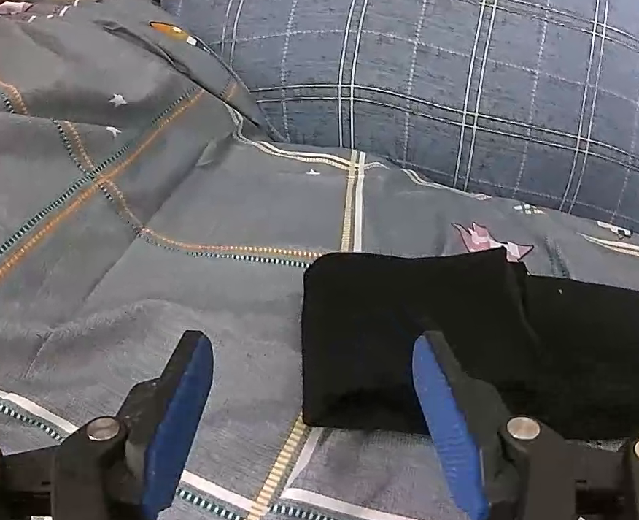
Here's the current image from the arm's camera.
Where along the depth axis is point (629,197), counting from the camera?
Roughly 519 mm from the viewpoint.
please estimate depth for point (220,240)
I'd say 381 mm.
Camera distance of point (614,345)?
The camera is 285 mm from point (614,345).
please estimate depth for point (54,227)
Roughly 284 mm.
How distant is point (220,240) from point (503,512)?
Best guess: 341 mm.
